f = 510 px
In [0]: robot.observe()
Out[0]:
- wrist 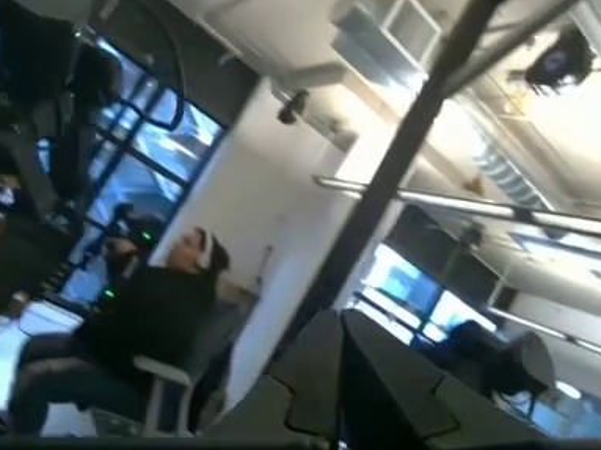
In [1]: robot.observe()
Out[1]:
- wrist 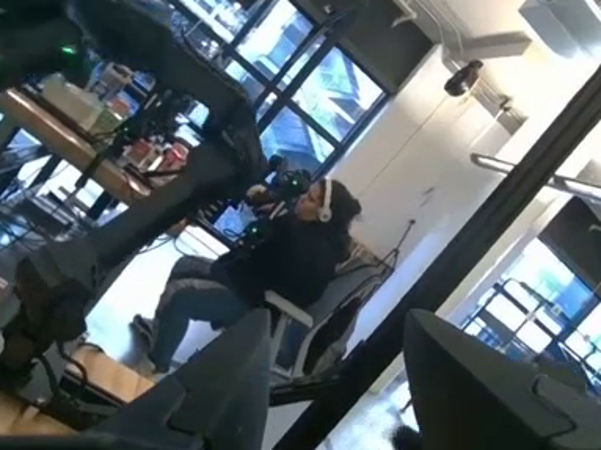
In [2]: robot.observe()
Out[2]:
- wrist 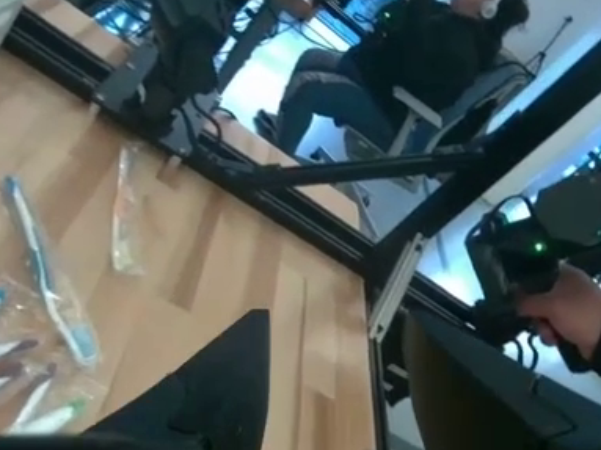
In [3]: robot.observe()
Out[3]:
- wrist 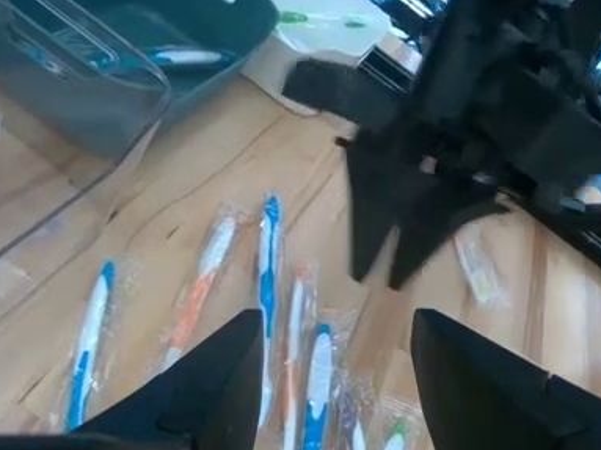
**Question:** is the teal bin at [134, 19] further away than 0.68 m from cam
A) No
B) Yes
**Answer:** A) No

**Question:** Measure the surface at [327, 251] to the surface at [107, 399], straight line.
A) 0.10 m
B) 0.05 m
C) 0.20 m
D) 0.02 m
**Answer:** C) 0.20 m

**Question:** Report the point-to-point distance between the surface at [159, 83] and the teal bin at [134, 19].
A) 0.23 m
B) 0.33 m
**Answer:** A) 0.23 m

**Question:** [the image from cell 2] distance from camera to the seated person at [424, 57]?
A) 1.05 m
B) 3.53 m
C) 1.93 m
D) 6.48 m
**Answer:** C) 1.93 m

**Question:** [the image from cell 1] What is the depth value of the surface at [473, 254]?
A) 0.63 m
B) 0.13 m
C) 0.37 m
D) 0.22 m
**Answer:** A) 0.63 m

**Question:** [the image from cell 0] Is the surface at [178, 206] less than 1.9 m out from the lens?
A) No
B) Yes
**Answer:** A) No

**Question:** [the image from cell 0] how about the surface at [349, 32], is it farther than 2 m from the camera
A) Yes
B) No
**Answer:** A) Yes

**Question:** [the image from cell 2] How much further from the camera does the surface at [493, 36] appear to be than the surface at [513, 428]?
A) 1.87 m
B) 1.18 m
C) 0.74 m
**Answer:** A) 1.87 m

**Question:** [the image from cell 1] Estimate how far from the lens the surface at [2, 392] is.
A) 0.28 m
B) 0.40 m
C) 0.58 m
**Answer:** C) 0.58 m

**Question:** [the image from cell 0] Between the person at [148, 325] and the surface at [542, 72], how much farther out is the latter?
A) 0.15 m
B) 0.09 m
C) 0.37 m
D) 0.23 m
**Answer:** C) 0.37 m

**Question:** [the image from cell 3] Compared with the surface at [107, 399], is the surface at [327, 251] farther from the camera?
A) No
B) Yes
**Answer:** B) Yes

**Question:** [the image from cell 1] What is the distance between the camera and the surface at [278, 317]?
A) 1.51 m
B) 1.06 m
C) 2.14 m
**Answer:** C) 2.14 m

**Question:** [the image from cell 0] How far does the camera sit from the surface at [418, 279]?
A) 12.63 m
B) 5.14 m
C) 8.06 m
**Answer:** B) 5.14 m

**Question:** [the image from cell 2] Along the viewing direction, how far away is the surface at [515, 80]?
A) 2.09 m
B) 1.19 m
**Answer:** A) 2.09 m

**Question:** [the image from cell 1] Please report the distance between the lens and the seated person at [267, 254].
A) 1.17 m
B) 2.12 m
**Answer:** B) 2.12 m

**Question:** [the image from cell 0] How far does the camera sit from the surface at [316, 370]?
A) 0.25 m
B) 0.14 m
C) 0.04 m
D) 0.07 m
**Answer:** D) 0.07 m

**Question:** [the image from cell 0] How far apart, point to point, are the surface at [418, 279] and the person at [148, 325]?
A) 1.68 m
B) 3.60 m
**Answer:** B) 3.60 m

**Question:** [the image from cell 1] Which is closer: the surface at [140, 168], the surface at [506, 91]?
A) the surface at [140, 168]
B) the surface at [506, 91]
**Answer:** A) the surface at [140, 168]

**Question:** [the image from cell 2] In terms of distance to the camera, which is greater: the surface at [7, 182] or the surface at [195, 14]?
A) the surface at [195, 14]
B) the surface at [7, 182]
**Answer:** A) the surface at [195, 14]

